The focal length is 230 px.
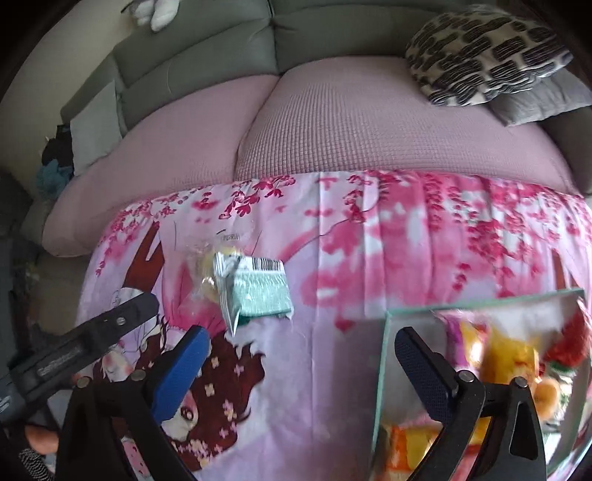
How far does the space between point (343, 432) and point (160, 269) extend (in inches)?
11.08

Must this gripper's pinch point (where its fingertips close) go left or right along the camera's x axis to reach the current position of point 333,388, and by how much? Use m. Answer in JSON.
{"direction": "right", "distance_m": 0.028}

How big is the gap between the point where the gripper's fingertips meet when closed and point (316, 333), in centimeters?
7.6

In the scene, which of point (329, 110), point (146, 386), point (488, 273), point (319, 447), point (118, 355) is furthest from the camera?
point (329, 110)

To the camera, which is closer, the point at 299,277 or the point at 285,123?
the point at 299,277

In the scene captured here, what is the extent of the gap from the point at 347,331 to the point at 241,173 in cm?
30.3

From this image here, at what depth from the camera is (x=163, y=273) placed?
10.06 inches

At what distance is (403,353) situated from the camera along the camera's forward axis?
0.095 m

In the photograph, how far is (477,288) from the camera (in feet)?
0.573

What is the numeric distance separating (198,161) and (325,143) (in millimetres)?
246

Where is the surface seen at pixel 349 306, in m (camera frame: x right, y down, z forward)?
(0.045, 0.041, 0.201)

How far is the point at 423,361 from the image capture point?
0.255 feet

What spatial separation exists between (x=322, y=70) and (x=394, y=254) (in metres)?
0.539

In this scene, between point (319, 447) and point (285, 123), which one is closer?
point (319, 447)

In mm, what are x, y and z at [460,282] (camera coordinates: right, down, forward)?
(157, 21, 182)

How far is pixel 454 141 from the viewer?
0.817 feet

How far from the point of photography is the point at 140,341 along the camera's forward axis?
0.225 meters

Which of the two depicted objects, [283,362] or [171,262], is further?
[171,262]

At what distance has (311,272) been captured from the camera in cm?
22.3

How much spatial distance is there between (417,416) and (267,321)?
160 millimetres

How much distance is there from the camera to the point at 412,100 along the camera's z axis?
29.0 cm

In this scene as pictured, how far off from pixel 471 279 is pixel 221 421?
11.39 inches

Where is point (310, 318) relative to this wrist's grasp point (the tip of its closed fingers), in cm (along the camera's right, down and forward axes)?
(0.9, 1.6, 7.6)

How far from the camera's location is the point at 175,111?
1.775 ft

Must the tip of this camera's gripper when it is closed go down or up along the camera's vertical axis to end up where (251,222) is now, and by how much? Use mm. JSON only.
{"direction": "up", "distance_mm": 82}

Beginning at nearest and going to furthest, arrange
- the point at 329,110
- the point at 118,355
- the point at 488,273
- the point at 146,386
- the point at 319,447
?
1. the point at 146,386
2. the point at 319,447
3. the point at 488,273
4. the point at 118,355
5. the point at 329,110
